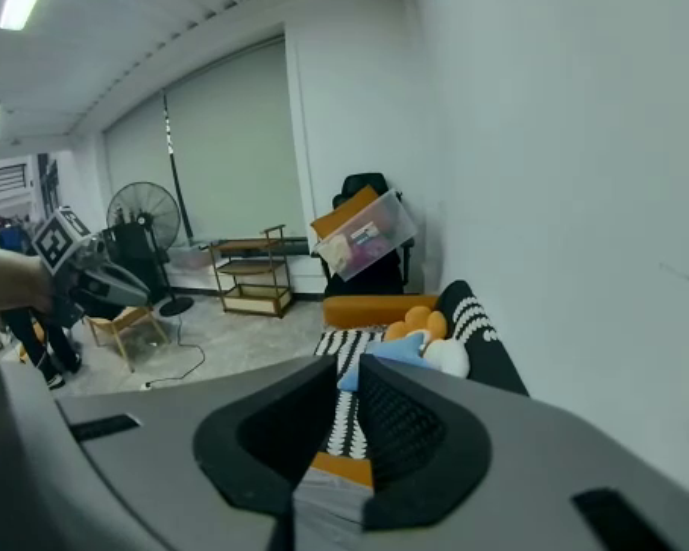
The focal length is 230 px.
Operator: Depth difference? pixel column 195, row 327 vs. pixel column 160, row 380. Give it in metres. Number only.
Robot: 0.70
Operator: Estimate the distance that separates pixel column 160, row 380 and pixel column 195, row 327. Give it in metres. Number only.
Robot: 0.76
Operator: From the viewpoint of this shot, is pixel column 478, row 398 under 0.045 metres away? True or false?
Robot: false
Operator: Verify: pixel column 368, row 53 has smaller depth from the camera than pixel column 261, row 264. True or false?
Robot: true
